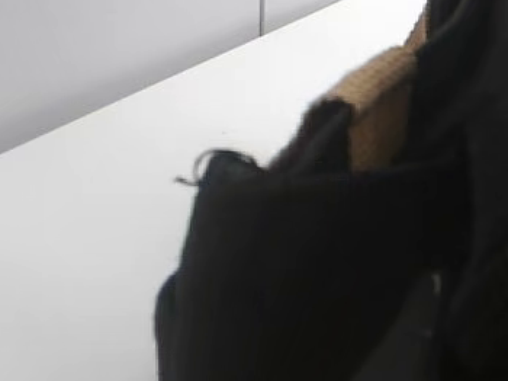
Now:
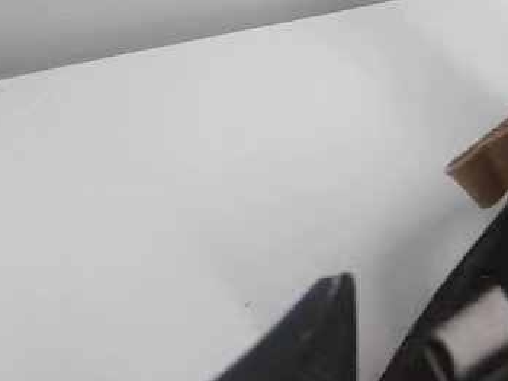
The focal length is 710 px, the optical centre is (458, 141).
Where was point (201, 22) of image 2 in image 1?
out of view
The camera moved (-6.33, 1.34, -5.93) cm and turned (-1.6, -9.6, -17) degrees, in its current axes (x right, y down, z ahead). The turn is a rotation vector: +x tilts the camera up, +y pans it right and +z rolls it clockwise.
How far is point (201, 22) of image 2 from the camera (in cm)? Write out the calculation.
Match in image 1: out of view, so can't triangulate
Depth ~ 45.2 cm
